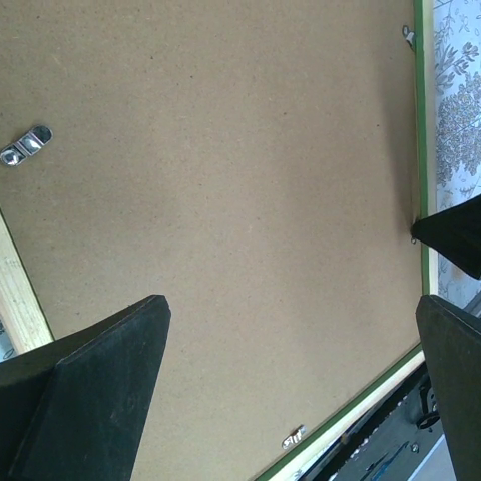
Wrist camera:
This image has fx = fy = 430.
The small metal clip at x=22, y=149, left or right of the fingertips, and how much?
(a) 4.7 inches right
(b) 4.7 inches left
b
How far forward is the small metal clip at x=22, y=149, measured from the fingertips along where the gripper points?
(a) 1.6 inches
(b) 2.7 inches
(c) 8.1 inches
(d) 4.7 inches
b
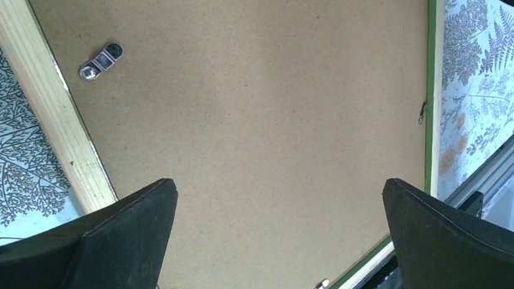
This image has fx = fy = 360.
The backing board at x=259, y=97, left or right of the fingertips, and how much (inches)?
0.6 inches left
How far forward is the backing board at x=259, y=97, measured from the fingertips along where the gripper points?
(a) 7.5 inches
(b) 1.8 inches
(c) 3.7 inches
c
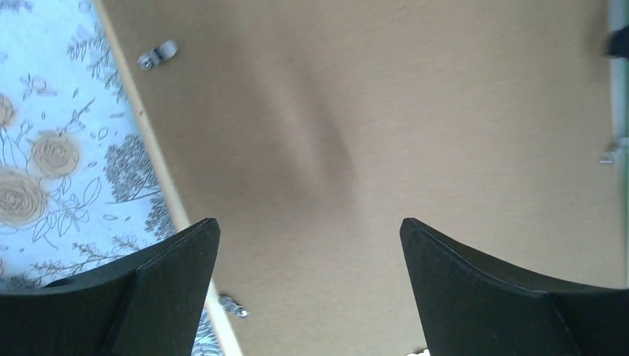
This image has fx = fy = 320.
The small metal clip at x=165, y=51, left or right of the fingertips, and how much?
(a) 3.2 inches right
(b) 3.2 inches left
b
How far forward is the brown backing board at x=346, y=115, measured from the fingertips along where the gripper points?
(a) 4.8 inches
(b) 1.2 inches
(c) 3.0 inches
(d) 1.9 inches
c
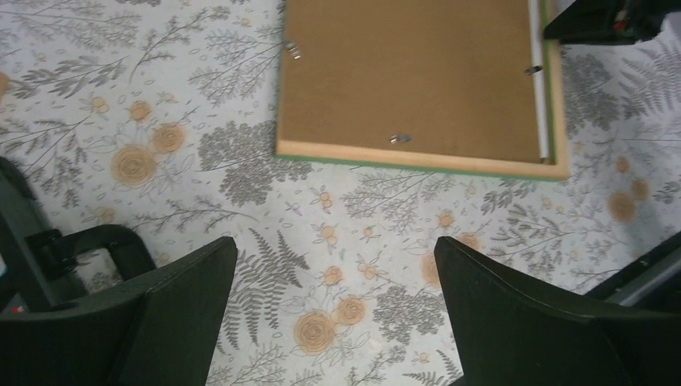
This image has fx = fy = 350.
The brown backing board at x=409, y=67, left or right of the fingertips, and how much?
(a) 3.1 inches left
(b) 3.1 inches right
b
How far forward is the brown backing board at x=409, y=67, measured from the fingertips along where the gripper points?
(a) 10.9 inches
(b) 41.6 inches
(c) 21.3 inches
a
